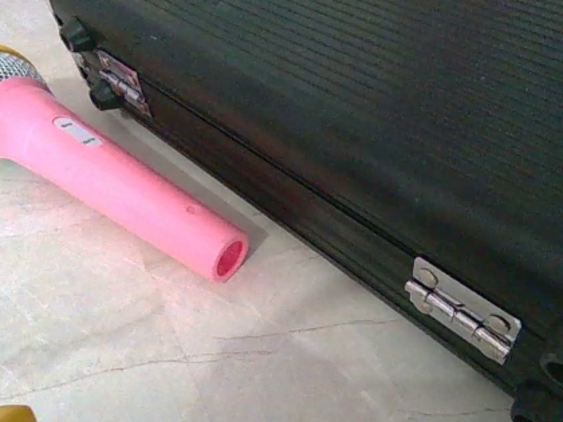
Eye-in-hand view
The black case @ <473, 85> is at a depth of 15cm.
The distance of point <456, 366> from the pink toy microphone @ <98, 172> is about 15cm.
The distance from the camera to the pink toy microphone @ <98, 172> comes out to 21cm.
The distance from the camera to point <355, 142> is 14cm.
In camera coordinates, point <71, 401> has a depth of 18cm.
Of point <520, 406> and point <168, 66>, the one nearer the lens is point <520, 406>.
